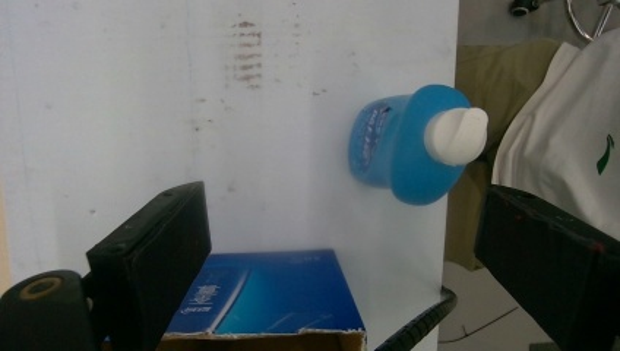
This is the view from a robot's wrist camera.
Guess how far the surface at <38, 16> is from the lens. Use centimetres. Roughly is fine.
32
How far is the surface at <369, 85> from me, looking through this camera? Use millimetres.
360
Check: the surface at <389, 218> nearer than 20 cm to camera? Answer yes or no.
No
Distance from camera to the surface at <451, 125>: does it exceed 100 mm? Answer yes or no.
Yes
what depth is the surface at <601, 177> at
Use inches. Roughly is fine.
15
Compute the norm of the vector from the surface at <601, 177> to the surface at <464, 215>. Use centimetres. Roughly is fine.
18
